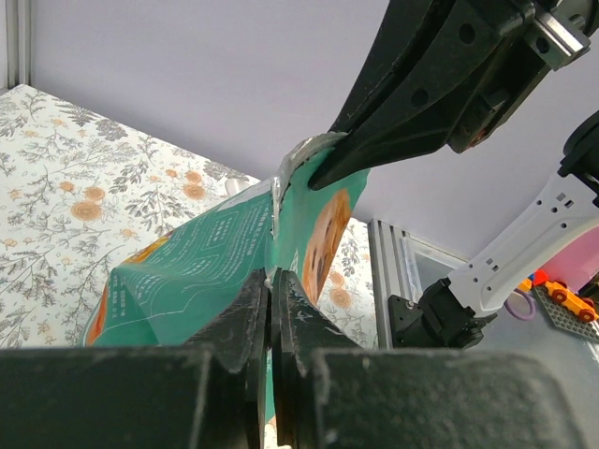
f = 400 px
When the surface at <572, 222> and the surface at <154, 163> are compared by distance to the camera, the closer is the surface at <572, 222>.
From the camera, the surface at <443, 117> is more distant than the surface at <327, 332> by 0.117 meters.
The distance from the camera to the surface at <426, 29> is 0.163 meters.
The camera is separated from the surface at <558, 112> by 0.715 meters.
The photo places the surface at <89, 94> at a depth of 0.731 meters.
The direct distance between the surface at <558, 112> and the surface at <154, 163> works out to 0.709 meters.
